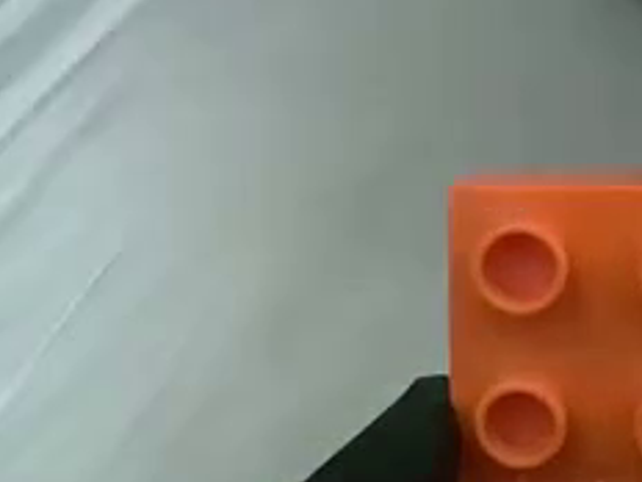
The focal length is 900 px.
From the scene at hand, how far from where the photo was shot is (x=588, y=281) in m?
0.09

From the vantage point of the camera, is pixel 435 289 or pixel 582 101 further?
pixel 582 101

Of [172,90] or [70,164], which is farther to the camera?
[172,90]

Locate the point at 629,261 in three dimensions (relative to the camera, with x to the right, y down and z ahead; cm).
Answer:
(3.1, 0.2, 8.7)

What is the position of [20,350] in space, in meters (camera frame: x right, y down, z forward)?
(-0.085, 0.032, 0.277)

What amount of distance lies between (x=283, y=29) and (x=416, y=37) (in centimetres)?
7.1

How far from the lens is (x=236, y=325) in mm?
313

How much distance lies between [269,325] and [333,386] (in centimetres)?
3.1

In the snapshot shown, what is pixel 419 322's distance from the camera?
1.149 ft

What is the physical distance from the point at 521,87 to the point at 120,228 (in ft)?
0.73

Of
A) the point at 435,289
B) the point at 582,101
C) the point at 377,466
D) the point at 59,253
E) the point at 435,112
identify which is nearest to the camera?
the point at 377,466

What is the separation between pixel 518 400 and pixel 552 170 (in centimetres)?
35.1

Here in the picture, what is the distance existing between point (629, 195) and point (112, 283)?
0.764 ft

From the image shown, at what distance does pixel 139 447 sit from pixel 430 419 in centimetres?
20.5

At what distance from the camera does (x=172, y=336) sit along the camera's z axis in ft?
0.99

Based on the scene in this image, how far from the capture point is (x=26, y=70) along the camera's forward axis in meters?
0.32

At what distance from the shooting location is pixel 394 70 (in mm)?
401

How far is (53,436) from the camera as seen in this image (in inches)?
10.67

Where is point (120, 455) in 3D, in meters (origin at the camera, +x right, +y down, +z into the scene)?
(-0.058, 0.064, 0.277)

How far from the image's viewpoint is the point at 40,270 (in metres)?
0.29

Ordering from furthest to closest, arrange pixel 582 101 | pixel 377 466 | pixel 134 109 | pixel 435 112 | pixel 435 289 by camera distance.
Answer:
pixel 582 101, pixel 435 112, pixel 435 289, pixel 134 109, pixel 377 466

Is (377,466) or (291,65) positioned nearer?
(377,466)

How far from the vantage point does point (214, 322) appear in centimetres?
31.0
